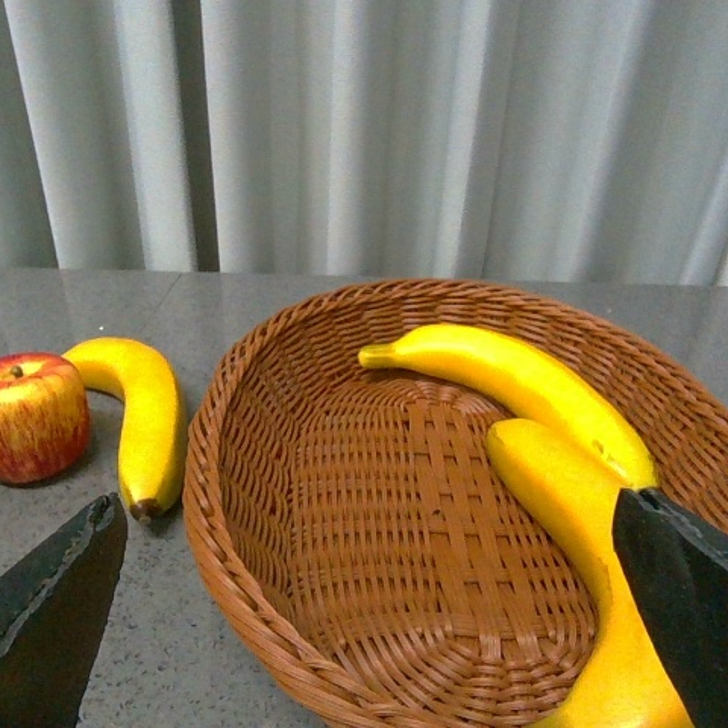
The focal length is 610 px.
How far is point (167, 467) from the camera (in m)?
0.310
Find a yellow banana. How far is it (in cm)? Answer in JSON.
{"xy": [499, 364], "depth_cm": 37.3}
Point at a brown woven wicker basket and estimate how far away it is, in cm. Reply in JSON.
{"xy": [367, 554], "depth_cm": 28.8}
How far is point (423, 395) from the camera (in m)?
0.402
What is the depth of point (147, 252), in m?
0.657
